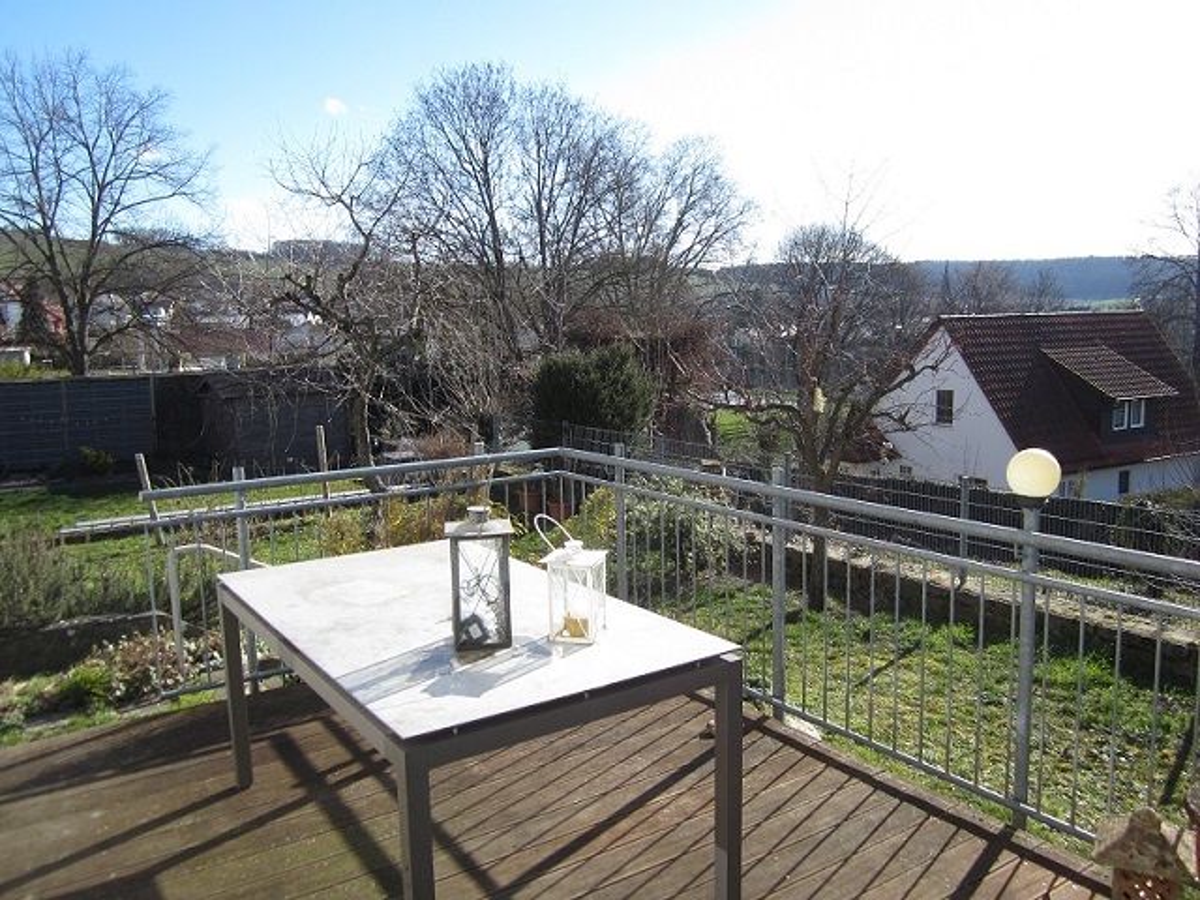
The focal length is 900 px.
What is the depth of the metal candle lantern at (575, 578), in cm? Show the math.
Edges: (551, 516), (568, 643)
Physical span ~ 31.9 cm
Span in the image = sqrt((568 - 551)**2 + (643 - 516)**2) = 128 px
Depth = focal length * physical span / span in the image = 900 * 31.9 / 128 = 224.3 cm
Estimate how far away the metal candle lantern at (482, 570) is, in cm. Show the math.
Edges: (476, 505), (488, 651)
Physical span ~ 35.5 cm
Span in the image = sqrt((488 - 476)**2 + (651 - 505)**2) = 146 px
Depth = focal length * physical span / span in the image = 900 * 35.5 / 146 = 218.8 cm
